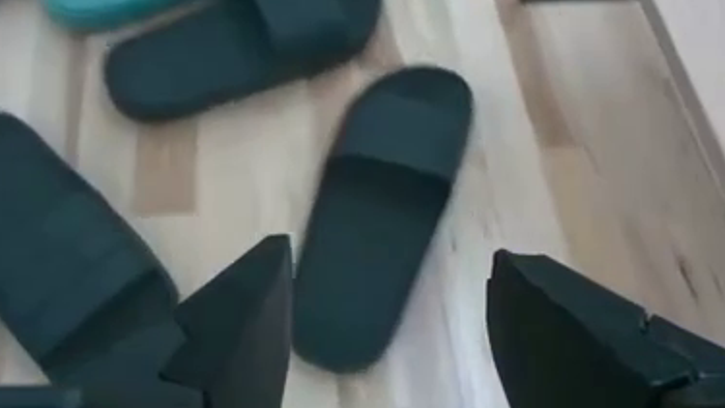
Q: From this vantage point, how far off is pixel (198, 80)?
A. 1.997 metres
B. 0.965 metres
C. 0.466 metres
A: C. 0.466 metres
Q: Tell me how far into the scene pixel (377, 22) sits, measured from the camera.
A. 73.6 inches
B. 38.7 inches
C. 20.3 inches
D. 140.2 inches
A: C. 20.3 inches
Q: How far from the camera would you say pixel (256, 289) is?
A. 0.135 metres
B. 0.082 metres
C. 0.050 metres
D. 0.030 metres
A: B. 0.082 metres
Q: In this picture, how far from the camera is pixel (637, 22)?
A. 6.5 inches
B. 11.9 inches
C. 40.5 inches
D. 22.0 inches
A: D. 22.0 inches
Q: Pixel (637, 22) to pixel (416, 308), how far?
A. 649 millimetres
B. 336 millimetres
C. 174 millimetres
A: B. 336 millimetres
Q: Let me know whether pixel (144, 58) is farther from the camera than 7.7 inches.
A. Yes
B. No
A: A. Yes
